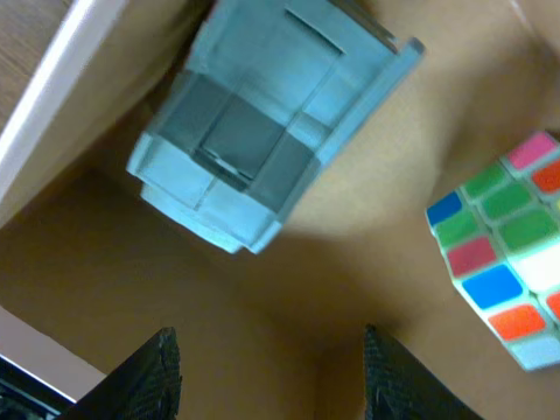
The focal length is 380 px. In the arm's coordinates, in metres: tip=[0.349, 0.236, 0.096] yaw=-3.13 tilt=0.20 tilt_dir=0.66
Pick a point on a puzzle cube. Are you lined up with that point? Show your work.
Puzzle cube: at (536, 225)
Going straight down, the gripper lands at: (297, 172)
Error right in the image ≈ 0.083 m
Error up in the image ≈ 0.010 m (measured parallel to the ground, though from here the point appears below the landing spot)
Image right, in the arm's axes = (cos(yaw), sin(yaw)) = (cos(-3.13), sin(-3.13)) = (-1.000, -0.012)
Image up, in the arm's axes = (-sin(yaw), cos(yaw)) = (0.012, -1.000)
Move = error right × image right + error up × image up = 0.083 × (-1.000, -0.012) + 0.010 × (0.012, -1.000) = (-0.083, -0.011) m
New position = tip + move = (0.349, 0.236) + (-0.083, -0.011) = (0.266, 0.225) m
Length of the move = √((-0.083)² + (-0.011)²) = 0.084 m
Lined up (within 0.02 m)? 0.084 ≥ 0.02, so no
